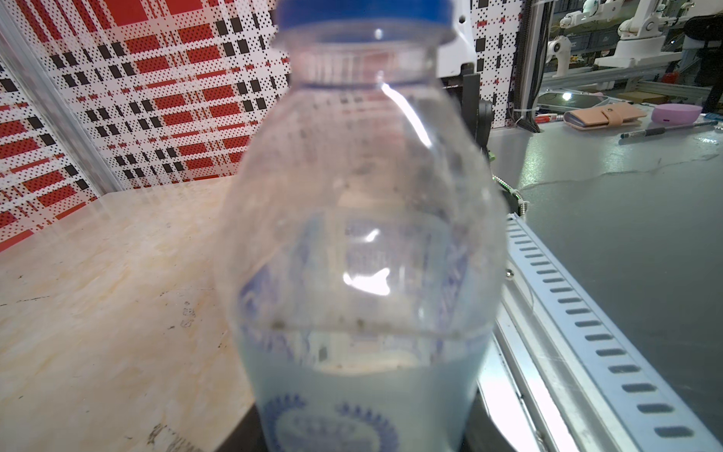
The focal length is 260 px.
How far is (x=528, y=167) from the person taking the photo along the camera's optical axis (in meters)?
0.420

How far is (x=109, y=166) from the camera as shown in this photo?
26.23 inches

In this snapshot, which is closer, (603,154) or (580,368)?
(580,368)

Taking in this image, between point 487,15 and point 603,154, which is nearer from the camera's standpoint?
point 603,154

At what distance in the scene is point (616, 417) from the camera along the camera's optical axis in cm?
14.7

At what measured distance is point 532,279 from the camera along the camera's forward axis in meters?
0.233

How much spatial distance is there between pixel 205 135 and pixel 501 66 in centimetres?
68.0

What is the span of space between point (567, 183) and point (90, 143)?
988 millimetres

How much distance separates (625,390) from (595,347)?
0.027 m

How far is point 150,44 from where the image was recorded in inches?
20.68

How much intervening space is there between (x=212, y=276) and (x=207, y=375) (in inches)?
5.17

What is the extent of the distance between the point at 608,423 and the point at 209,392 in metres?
0.259

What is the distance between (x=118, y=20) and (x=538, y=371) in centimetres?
82.3

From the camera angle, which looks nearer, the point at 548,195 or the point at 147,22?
the point at 548,195

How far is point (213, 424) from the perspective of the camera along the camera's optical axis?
0.177 metres

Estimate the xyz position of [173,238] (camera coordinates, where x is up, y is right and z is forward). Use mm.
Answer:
(-18, -295, 411)

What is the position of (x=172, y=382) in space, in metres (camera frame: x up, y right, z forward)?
(-0.117, -0.150, 0.208)

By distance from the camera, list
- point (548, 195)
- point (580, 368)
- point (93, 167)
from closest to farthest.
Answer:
point (580, 368)
point (548, 195)
point (93, 167)

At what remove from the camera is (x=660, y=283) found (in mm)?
207

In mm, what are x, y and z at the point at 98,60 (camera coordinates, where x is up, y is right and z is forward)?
(323, -547, 544)

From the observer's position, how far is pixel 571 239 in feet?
0.875

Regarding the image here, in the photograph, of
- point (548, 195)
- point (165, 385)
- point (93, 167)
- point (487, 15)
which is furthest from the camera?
point (93, 167)

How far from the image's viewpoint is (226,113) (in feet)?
1.938
